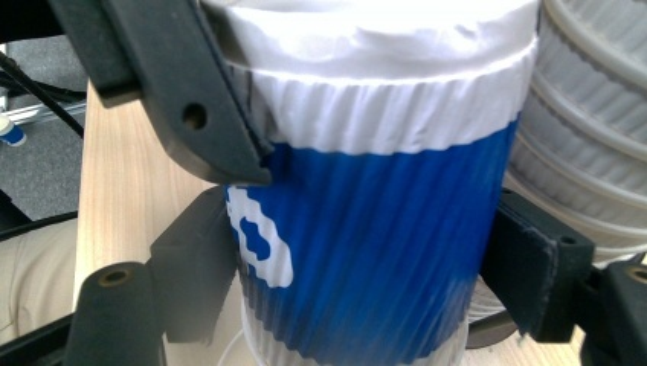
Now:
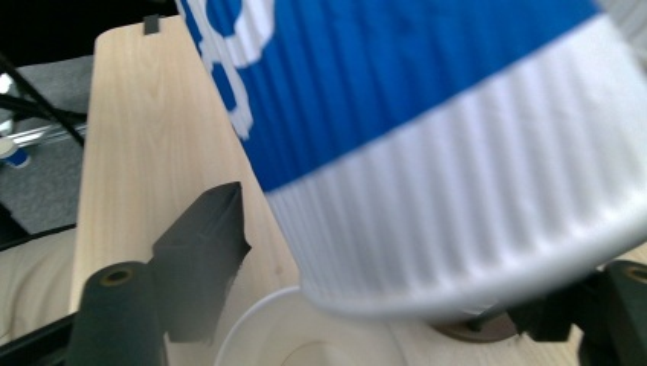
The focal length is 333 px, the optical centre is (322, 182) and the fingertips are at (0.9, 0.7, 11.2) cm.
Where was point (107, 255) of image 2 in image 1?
[107, 255]
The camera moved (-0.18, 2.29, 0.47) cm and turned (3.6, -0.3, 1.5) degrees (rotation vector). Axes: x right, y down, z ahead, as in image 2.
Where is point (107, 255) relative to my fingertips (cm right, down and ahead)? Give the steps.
In image 1: (107, 255)
Lens distortion: small
Without the rotation = (107, 255) rotated by (-3.6, 0.3, -1.5) degrees = (108, 283)
Parallax in y = 283 − 255 = 28 px
Pixels from centre = 283 − 182 = 101 px
Depth = (focal length × move down − pixels from centre × move ahead) ÷ parallax = (333 × 2.29 − 101 × 0.47) ÷ 28 = (762.57 − 47.47) ÷ 28 = 715.1 ÷ 28 = 25.5 cm
Right of the camera ≈ -16.6 cm
Down from the camera ≈ 5.7 cm
Offset = (right, down, depth) − fingertips = (-16.6, 5.7, 25.5) − (0.9, 0.7, 11.2) = (-17.5, 5.0, 14.3) cm
Between the fingers? no
